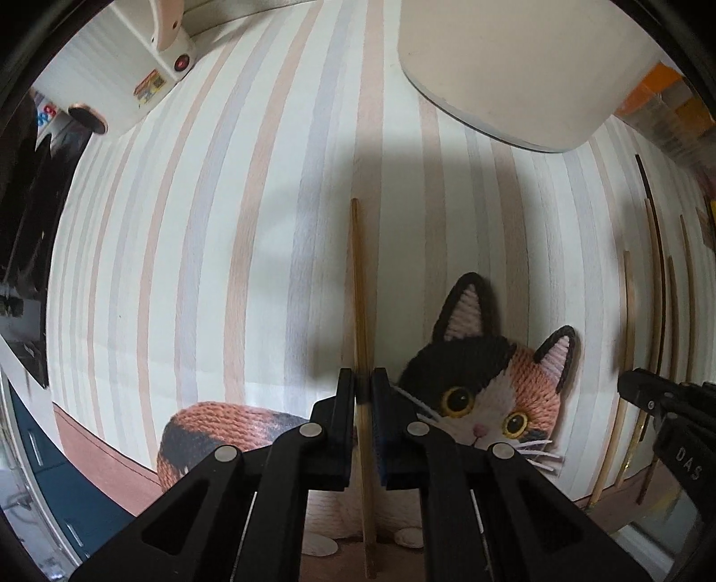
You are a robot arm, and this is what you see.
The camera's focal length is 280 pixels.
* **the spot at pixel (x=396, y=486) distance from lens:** 0.066 metres
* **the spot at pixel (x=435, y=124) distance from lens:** 0.151 metres
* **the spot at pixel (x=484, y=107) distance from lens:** 0.134 metres
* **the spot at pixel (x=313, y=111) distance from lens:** 0.156 metres
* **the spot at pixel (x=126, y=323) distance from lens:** 0.151 metres
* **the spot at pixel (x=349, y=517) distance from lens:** 0.126 metres
